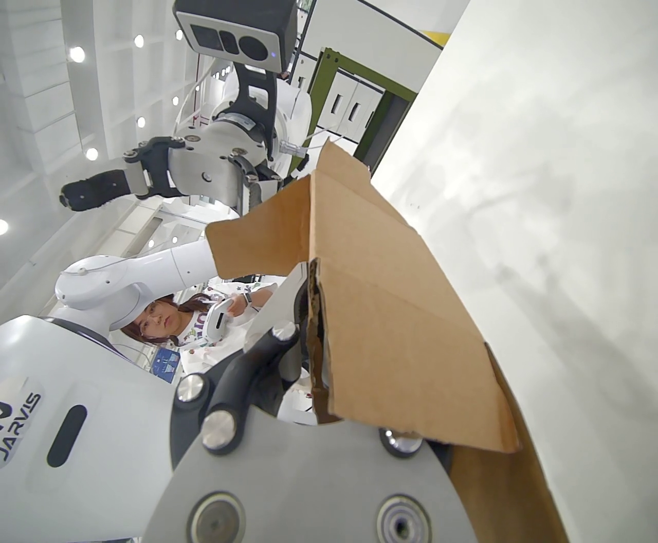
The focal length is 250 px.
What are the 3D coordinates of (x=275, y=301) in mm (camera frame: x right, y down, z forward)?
(-20, 18, 98)

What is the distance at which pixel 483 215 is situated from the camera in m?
0.264

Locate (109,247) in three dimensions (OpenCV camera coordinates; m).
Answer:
(-4.067, -0.174, 4.419)

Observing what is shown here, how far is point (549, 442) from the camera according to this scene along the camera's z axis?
0.159 meters

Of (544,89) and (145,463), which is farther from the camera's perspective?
(145,463)

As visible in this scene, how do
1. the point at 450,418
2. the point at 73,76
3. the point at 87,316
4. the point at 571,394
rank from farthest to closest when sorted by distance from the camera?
the point at 73,76
the point at 87,316
the point at 571,394
the point at 450,418

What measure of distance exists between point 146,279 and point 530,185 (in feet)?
1.982

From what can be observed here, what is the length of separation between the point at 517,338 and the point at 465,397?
0.186m

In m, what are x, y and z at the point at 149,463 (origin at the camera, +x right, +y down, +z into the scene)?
(-0.239, 0.281, 0.303)

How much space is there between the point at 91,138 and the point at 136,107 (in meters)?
1.079

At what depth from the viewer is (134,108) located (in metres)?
4.421

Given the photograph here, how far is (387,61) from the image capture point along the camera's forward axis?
120.1 cm

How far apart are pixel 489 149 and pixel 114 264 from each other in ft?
2.041

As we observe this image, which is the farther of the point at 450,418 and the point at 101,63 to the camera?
the point at 101,63

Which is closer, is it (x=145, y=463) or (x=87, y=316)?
(x=145, y=463)

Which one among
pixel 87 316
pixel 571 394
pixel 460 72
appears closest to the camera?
pixel 571 394

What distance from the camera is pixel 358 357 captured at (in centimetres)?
5.9

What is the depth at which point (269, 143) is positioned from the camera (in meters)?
0.236

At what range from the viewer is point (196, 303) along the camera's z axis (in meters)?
0.967

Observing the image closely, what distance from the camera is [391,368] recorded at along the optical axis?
2.46 inches

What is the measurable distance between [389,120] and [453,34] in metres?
0.522

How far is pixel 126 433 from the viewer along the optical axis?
303mm

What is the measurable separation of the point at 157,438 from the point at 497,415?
44.1 cm
